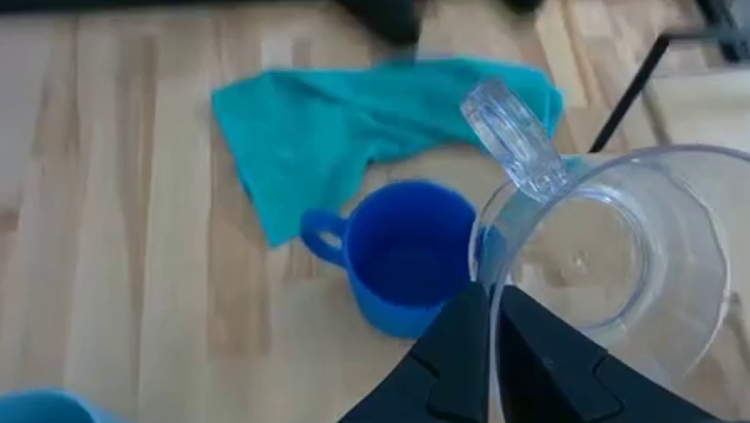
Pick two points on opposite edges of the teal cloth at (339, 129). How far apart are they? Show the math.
Physical span: about 23.1 cm
Edges: (239, 170), (504, 64)
Span in the image = sqrt((504 - 239)^2 + (170 - 64)^2) = 285 px
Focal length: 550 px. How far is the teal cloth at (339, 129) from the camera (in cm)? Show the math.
Distance = focal length * physical span / span in the image = 550 * 23.1 / 285 = 44.6 cm
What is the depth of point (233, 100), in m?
0.45
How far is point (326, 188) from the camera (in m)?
0.43
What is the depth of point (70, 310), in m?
0.38
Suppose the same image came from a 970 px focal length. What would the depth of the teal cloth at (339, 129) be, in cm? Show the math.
Distance = focal length * physical span / span in the image = 970 * 23.1 / 285 = 78.6 cm
